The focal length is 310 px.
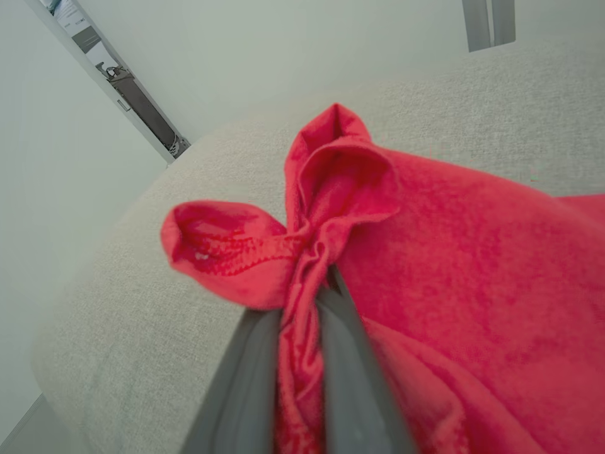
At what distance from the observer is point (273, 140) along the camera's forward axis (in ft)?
1.325

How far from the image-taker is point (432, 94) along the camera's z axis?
31.4cm

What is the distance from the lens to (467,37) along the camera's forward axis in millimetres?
578

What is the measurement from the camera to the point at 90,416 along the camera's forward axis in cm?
24.5

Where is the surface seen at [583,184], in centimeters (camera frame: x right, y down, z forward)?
(15.7, -2.4, 17.5)

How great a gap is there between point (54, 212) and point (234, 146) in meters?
0.608

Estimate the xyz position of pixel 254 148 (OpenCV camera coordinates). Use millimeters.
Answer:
(-65, -105, 414)

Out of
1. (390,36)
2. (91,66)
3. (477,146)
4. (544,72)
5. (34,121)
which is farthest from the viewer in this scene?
(91,66)

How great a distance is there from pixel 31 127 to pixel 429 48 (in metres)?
0.913

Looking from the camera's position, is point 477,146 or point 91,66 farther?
point 91,66

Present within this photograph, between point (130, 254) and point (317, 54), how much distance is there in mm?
608

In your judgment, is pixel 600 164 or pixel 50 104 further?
pixel 50 104

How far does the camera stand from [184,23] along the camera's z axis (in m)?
0.795

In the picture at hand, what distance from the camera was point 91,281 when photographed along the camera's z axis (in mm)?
377

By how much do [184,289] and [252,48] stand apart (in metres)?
0.713

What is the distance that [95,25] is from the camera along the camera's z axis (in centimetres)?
92.9

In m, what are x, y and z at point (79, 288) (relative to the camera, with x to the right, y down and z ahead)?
(-0.286, 0.079, 0.380)

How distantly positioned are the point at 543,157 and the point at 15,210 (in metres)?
0.962

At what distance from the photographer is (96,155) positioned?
2.668ft

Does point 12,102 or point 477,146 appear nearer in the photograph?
point 477,146

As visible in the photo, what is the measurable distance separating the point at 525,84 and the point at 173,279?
0.354 meters

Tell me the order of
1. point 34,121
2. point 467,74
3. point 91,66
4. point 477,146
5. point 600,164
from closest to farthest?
point 600,164 < point 477,146 < point 467,74 < point 34,121 < point 91,66

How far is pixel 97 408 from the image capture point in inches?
9.66
